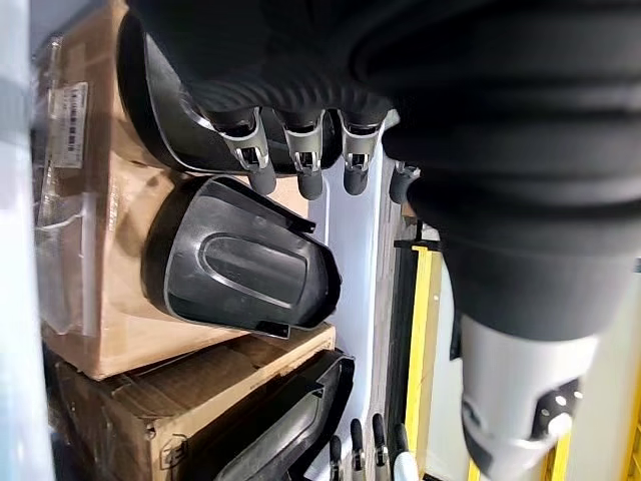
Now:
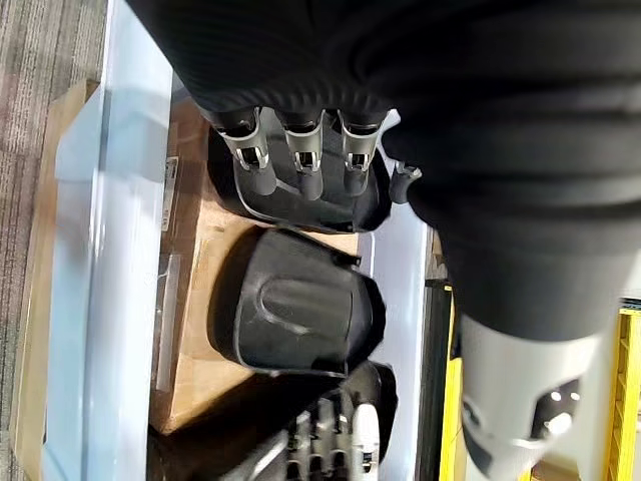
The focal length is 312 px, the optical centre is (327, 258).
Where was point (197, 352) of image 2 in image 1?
[125, 300]
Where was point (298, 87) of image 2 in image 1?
on the gripper
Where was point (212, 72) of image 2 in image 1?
on the gripper
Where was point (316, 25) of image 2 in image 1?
on the gripper
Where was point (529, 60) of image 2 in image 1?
on the gripper
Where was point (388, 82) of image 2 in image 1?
on the gripper
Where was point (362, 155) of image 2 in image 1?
on the gripper
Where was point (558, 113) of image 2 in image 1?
on the gripper
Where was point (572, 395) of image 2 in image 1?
on the gripper
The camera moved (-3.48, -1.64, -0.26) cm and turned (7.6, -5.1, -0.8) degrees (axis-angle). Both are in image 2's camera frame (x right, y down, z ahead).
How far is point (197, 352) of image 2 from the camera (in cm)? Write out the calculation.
Same point in image 1: (125, 300)
Lens distortion: small
With the camera's turn undone = (125, 300) rotated by (-7.6, 5.1, 0.8) degrees = (157, 337)
Disparity in x = 157 − 197 = -40 px
Pixels from centre = 157 − 327 = -170 px
Depth = (focal length × move right − pixels from centre × move ahead) ÷ disparity = (312 × (-3.48) − (-170) × (-0.26)) ÷ (-40) = (-1085.76 − 44.2) ÷ (-40) = -1129.96 ÷ (-40) = 28.2 cm
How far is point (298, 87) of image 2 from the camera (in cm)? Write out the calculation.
Same point in image 1: it moves with the camera, so can't triangulate
Estimated depth ≈ 7.9 cm
